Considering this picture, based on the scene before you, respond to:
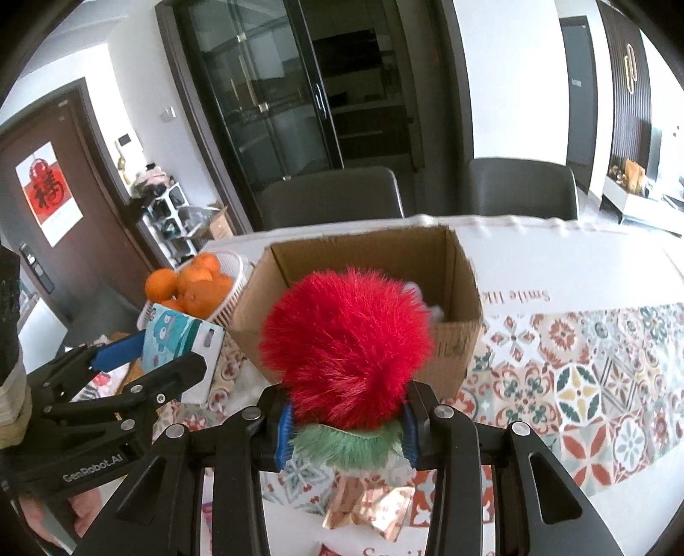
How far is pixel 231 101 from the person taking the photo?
115.3cm

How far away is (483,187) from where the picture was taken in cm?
55.7

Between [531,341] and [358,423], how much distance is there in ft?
1.143

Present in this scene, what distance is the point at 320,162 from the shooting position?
1.415 metres

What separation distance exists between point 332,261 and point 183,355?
0.782 feet

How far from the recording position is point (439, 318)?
0.284 m

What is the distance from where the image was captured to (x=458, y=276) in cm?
26.9

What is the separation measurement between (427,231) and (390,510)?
308mm

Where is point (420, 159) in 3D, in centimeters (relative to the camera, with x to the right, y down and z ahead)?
(45.5, -82.5, 141.8)

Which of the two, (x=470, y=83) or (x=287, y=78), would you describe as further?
(x=287, y=78)

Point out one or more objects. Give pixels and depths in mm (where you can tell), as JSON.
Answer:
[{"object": "tablecloth", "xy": [599, 385]}, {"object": "box", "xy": [466, 274], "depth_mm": 234}, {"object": "green fringe", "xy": [348, 446], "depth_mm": 79}, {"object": "tissue pack", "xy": [180, 338], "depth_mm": 131}]

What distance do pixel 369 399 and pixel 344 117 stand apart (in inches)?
129.45

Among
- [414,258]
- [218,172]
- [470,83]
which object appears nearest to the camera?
[414,258]

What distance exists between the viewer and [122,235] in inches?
54.81

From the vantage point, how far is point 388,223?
1.937 ft

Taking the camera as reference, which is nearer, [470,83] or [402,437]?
[402,437]

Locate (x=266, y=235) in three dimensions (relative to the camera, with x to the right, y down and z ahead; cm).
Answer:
(-21.6, -16.1, 68.1)

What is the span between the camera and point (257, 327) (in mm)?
288
